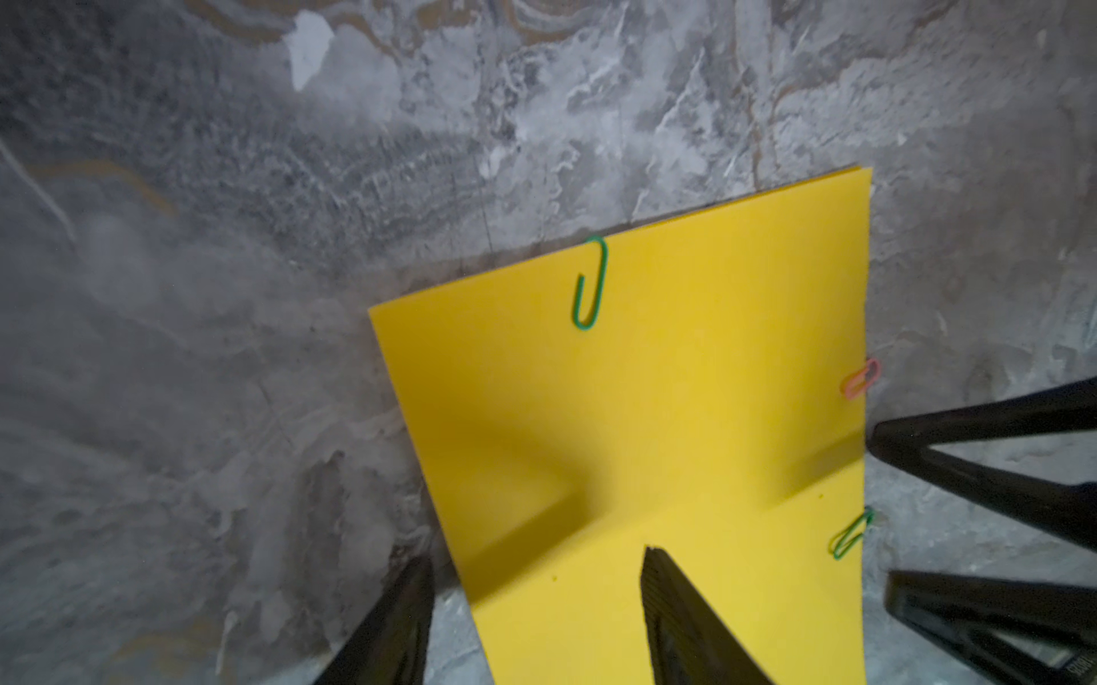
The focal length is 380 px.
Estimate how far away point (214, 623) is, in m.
0.082
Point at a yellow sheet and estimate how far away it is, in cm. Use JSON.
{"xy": [672, 429], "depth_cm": 10.9}
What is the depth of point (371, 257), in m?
0.080
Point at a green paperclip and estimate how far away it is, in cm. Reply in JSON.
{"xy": [843, 543], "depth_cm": 14.8}
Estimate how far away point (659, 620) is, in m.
0.082
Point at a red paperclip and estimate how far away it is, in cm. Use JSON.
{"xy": [855, 383], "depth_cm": 13.4}
